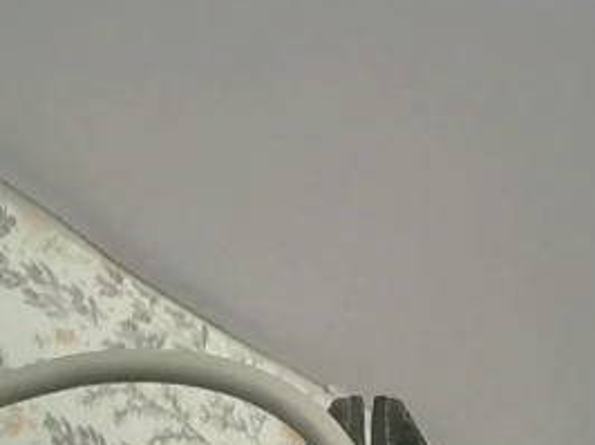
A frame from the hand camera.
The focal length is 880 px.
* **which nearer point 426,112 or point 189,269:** Point 426,112
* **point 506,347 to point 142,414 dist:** 26.9 centimeters
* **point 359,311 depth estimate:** 66.3 centimeters
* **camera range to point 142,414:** 63.3 centimeters
